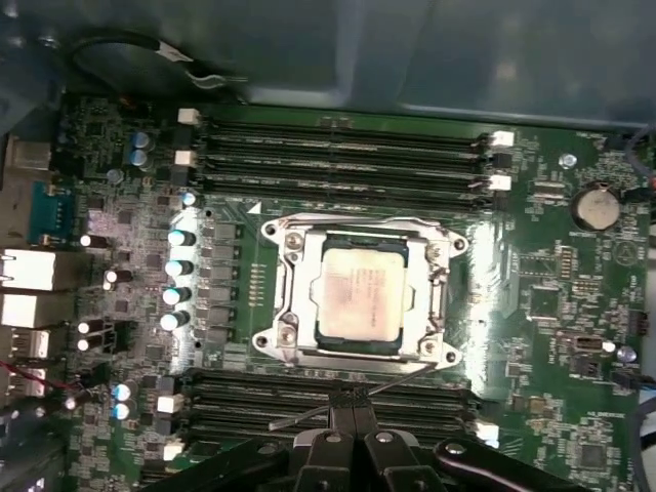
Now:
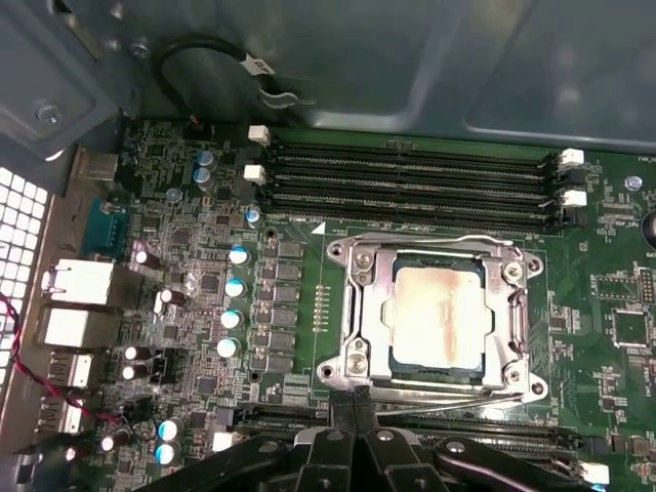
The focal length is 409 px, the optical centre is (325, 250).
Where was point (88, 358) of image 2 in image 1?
[45, 333]
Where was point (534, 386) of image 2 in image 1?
[448, 355]
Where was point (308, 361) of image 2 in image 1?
[245, 332]
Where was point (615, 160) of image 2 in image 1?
[553, 136]
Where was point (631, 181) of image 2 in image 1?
[566, 160]
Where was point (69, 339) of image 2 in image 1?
[22, 321]
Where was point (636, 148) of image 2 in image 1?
[574, 124]
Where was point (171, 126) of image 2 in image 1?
[108, 103]
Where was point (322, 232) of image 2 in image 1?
[258, 211]
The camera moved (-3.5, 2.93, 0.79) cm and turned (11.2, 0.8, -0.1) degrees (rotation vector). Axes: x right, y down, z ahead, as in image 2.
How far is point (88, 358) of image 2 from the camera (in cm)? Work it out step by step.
Match in image 1: (45, 333)
Lens distortion: small
Corrected for the turn = (45, 333) rotated by (-11.2, -0.8, 0.1) degrees = (18, 422)
Disparity in x = 18 - 88 = -70 px
Pixels from centre = 18 - 325 = -307 px
Depth = (focal length * move right - pixels from centre * move ahead) / disparity = (409 * (-3.5) - (-307) * 0.79) / (-70) = (-1431.5 - (-242.53)) / (-70) = -1188.97 / (-70) = 17.0 cm
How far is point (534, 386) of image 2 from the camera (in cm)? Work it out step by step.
Match in image 1: (448, 355)
Lens distortion: small
Corrected for the turn = (448, 355) rotated by (-11.2, -0.8, 0.1) degrees = (450, 446)
Disparity in x = 450 - 534 = -84 px
Pixels from centre = 450 - 325 = 125 px
Depth = (focal length * move right - pixels from centre * move ahead) / disparity = (409 * (-3.5) - 125 * 0.79) / (-84) = (-1431.5 - 98.75) / (-84) = -1530.25 / (-84) = 18.2 cm
